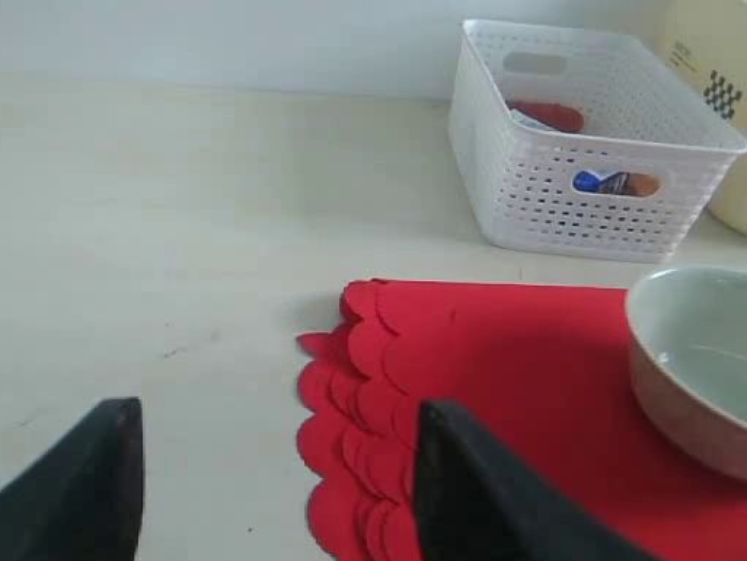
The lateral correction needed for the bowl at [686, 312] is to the right.
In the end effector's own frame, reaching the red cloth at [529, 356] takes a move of 0.134 m right, 0.113 m down and 0.245 m forward.
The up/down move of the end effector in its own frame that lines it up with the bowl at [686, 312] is 0.088 m down.
